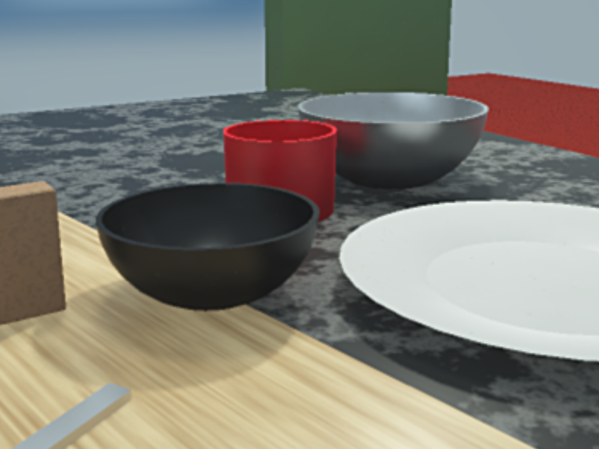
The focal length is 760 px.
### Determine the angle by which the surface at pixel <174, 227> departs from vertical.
31 degrees.

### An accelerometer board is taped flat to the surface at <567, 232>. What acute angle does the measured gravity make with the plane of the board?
72 degrees.

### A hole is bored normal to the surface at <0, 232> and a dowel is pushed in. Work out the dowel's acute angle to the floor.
0 degrees.

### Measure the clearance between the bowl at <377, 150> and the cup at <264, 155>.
10 mm.

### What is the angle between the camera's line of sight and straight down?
72 degrees.

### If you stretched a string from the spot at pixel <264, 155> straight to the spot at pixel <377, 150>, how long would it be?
99 mm.

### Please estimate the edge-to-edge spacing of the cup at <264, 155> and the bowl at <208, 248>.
54 mm.

